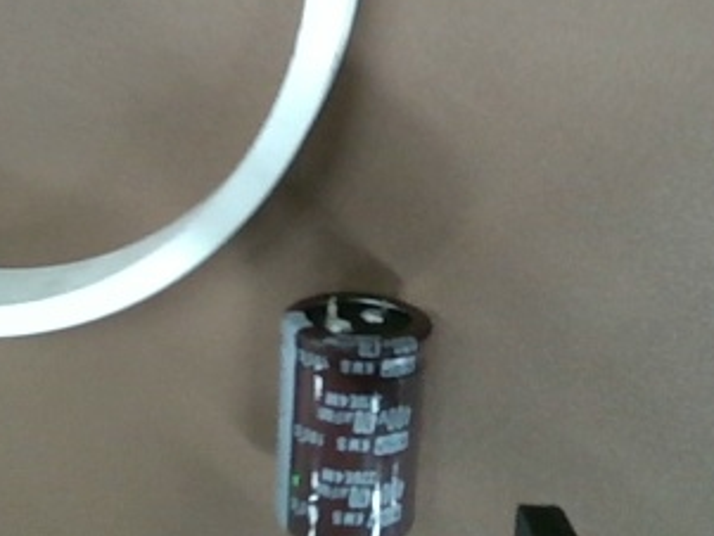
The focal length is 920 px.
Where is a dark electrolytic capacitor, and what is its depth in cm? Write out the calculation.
Location: (349, 423)
Edges: (278, 417), (418, 429)
Apparent size = √((418 − 278)² + (429 − 417)²) = 141 px
True size ≈ 2.8 cm
Distance = focal length × true size / apparent size = 920 × 2.8 / 141 = 18.3 cm
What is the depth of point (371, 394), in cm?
17.9
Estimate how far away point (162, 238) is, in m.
0.192
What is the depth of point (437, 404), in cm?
20.7
